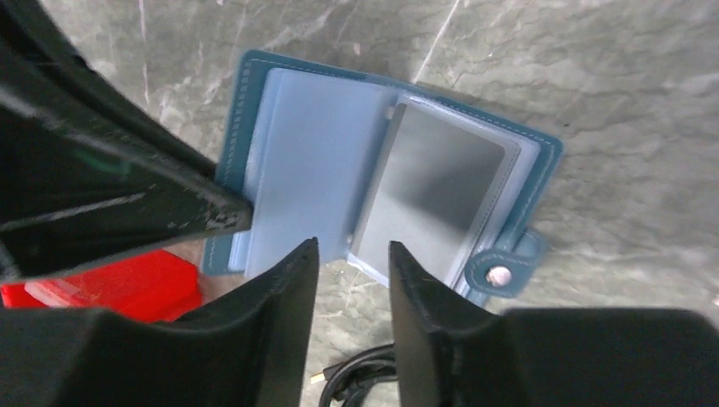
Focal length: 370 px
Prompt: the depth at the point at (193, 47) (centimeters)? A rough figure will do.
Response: Looks like 23 cm.

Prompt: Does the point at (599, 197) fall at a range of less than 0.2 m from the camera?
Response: yes

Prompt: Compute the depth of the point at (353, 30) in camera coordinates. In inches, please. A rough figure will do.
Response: Somewhere near 7 in.

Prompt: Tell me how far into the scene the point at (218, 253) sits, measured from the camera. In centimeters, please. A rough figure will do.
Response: Around 16 cm.

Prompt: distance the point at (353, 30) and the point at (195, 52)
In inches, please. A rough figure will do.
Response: Around 4 in, point to point.

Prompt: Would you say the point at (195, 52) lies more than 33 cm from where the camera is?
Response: no

